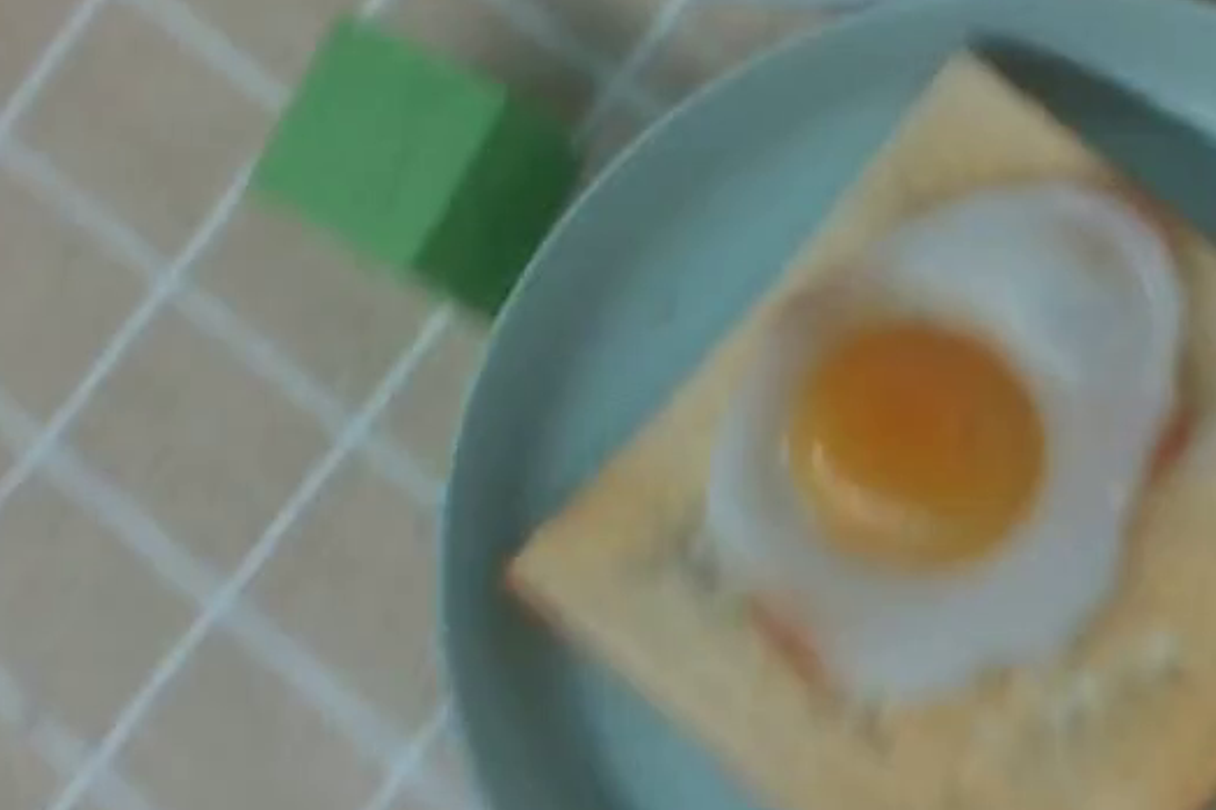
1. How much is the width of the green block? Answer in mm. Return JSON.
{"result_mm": 47}
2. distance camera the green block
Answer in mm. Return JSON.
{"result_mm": 342}
